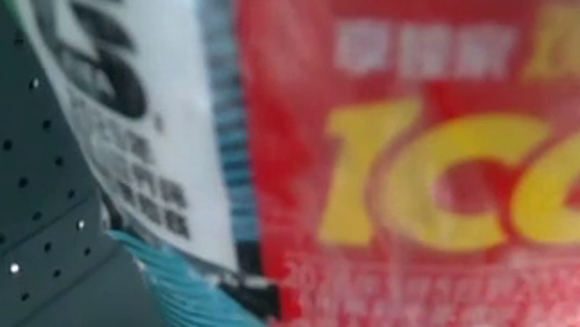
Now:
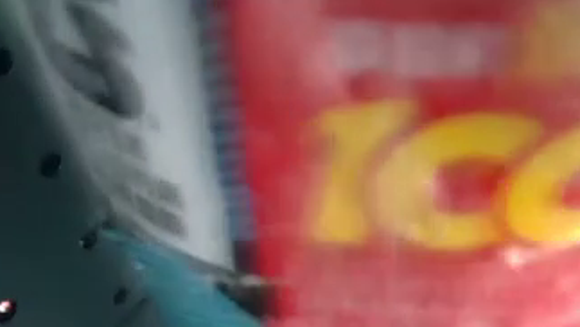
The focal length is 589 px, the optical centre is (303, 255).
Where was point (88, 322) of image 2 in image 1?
[55, 202]
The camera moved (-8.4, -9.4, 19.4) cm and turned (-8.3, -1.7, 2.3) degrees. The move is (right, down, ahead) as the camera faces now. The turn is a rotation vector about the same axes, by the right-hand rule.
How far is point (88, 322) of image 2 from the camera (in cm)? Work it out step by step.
In image 1: (55, 202)
Lens distortion: small
With the camera's turn undone = (55, 202) rotated by (8.3, 1.7, -2.3) degrees = (66, 125)
Parallax in y = 125 - 322 = -197 px
Pixels from centre = 125 - 255 = -130 px
Depth = (focal length * move down - pixels from centre * move ahead) / parallax = (589 * (-9.4) - (-130) * 19.4) / (-197) = (-5536.6 - (-2522)) / (-197) = -3014.6 / (-197) = 15.3 cm
